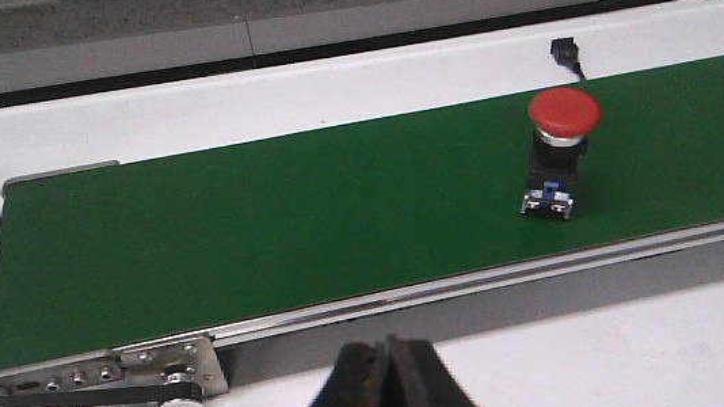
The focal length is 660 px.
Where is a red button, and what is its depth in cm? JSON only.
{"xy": [564, 113], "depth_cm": 37.4}
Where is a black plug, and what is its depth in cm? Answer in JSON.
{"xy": [564, 49], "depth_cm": 62.2}
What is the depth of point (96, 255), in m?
0.41
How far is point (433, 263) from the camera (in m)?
0.40
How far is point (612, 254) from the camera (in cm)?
40.7
